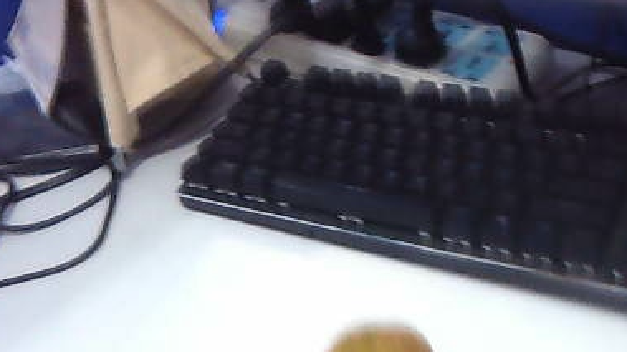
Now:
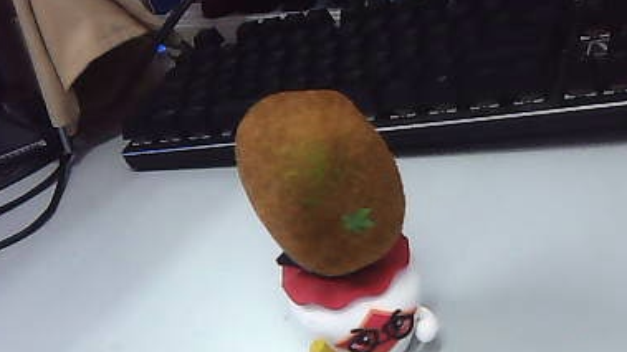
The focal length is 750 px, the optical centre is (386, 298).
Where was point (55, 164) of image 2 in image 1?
[108, 174]
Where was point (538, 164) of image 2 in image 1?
[575, 326]
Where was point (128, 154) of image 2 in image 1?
[183, 195]
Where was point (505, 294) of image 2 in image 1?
out of view
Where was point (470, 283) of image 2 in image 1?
out of view
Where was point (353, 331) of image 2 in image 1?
out of view
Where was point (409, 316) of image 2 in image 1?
out of view
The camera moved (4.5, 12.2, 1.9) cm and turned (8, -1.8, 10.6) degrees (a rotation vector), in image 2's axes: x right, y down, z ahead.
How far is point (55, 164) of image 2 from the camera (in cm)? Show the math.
Same point in image 1: (108, 174)
Lens distortion: small
With the camera's turn undone = (108, 174) rotated by (-8, 1.8, -10.6) degrees = (129, 330)
Disparity in y = 330 − 164 = 166 px
Pixels from centre = 330 − 298 = 32 px
Depth = (focal length × move down − pixels from centre × move ahead) / disparity = (750 × 12.2 − 32 × 1.9) / 166 = (9150 − 60.8) / 166 = 9089.2 / 166 = 54.8 cm
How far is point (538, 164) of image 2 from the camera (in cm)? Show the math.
Same point in image 1: (575, 326)
Lens distortion: small
With the camera's turn undone = (575, 326) rotated by (-8, 1.8, -10.6) degrees = (614, 394)
Disparity in y = 394 − 164 = 230 px
Pixels from centre = 394 − 298 = 96 px
Depth = (focal length × move down − pixels from centre × move ahead) / disparity = (750 × 12.2 − 96 × 1.9) / 230 = (9150 − 182.4) / 230 = 8967.6 / 230 = 39.0 cm
